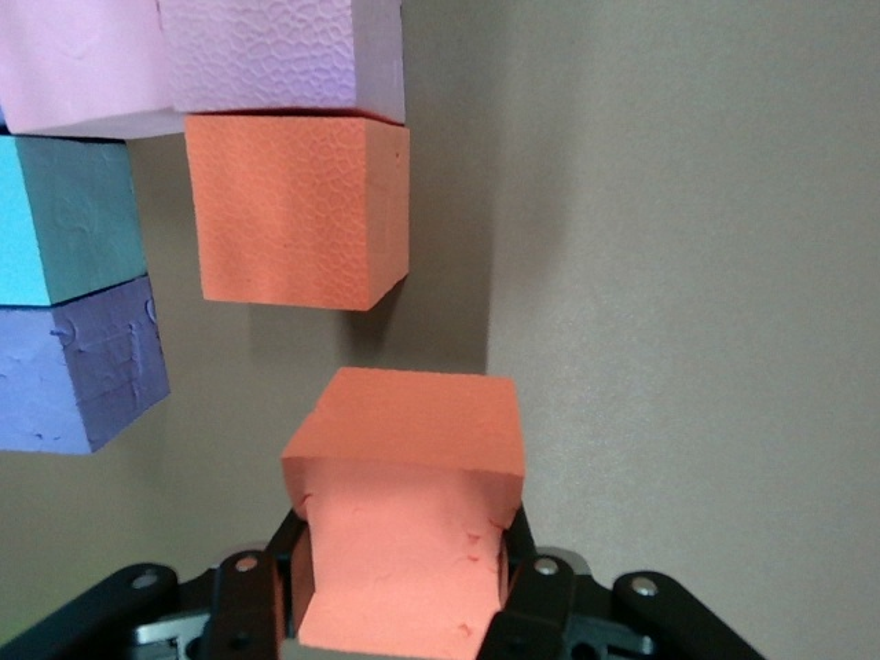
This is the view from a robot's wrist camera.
Looking from the camera, should the label 'the sky-blue block located at (69, 209) is on the right of the orange block located at (300, 198)' be rejected? Format: JSON
=> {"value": "yes"}
Pick the item nearer the photo's right edge: the sky-blue block located at (69, 209) or the orange block located at (300, 198)? Format: JSON
=> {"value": "the orange block"}
